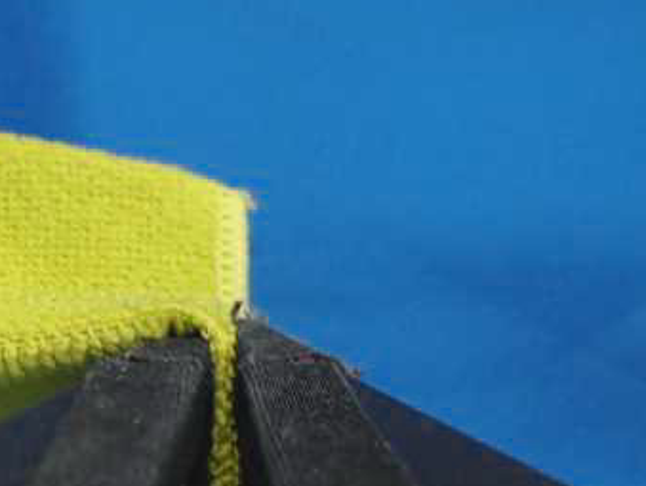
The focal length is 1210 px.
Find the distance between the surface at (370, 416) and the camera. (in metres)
0.106 meters
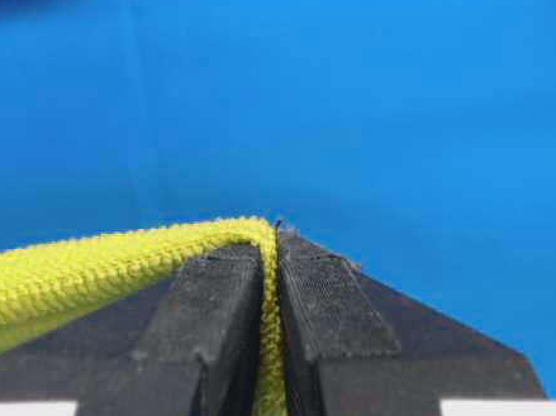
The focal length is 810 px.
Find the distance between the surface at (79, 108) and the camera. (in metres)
0.361 meters
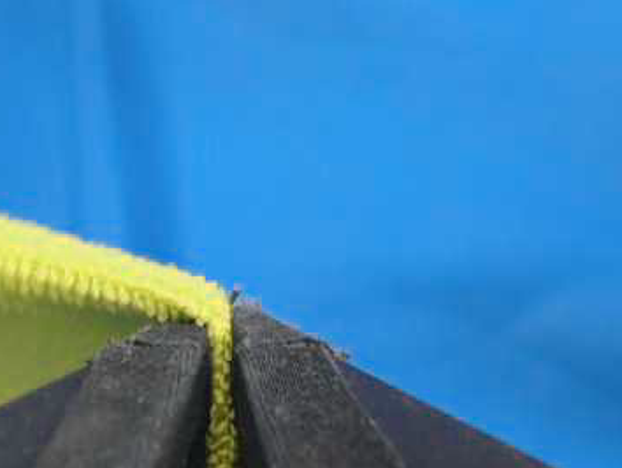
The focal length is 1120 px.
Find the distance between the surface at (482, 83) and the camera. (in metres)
0.445 meters
